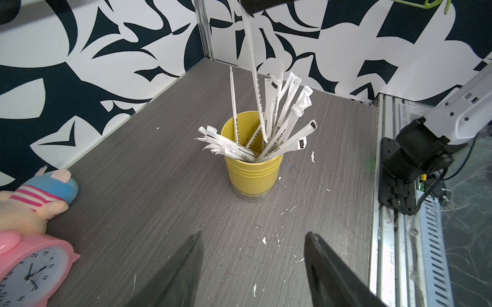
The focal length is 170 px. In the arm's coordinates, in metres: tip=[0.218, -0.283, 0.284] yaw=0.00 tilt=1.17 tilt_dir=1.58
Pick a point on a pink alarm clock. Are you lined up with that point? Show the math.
Pink alarm clock: pixel (47, 262)
Going straight down, the gripper lands at: (253, 282)
Offset right in the picture ≈ -0.337 m
Offset up in the picture ≈ 0.022 m
Picture right, in the arm's axes = (cos(yaw), sin(yaw)) = (cos(0.00), sin(0.00)) = (1.000, 0.000)
Picture up, in the arm's axes = (-sin(yaw), cos(yaw)) = (0.000, 1.000)
Move = offset right · picture right + offset up · picture up = -0.337 · (1.000, 0.000) + 0.022 · (0.000, 1.000) = (-0.337, 0.022) m
Target = tip + move = (0.218, -0.283) + (-0.337, 0.022) = (-0.119, -0.261) m
Distance to move = √((-0.337)² + 0.022²) = 0.338 m
Lined up (within 0.02 m)? 0.338 ≥ 0.02, so no
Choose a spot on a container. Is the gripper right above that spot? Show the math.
Container: pixel (253, 177)
Going straight down, the gripper lands at: (253, 282)
Offset right in the picture ≈ 0.003 m
Offset up in the picture ≈ 0.131 m
Picture right, in the arm's axes = (cos(yaw), sin(yaw)) = (cos(0.00), sin(0.00)) = (1.000, 0.000)
Picture up, in the arm's axes = (-sin(yaw), cos(yaw)) = (0.000, 1.000)
Move = offset right · picture right + offset up · picture up = 0.003 · (1.000, 0.000) + 0.131 · (0.000, 1.000) = (0.003, 0.131) m
Target = tip + move = (0.218, -0.283) + (0.003, 0.131) = (0.221, -0.152) m
Distance to move = √(0.003² + 0.131²) = 0.131 m
Lined up (within 0.02 m)? 0.131 ≥ 0.02, so no
